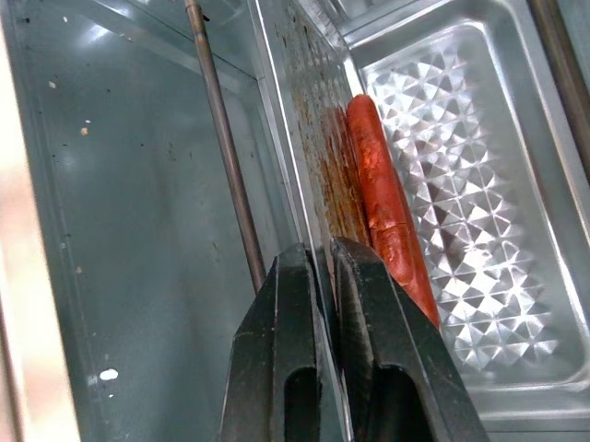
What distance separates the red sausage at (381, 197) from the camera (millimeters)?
That's 170 millimeters.
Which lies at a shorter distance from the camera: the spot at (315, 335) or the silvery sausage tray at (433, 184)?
The spot at (315, 335), by the look of it.
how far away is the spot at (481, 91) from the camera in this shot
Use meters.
0.212 meters or so.
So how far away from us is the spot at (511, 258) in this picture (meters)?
0.205 meters, roughly.
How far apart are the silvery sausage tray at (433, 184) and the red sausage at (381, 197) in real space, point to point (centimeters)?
Somewhere around 6.8 centimeters.
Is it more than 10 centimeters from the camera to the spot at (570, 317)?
Yep.
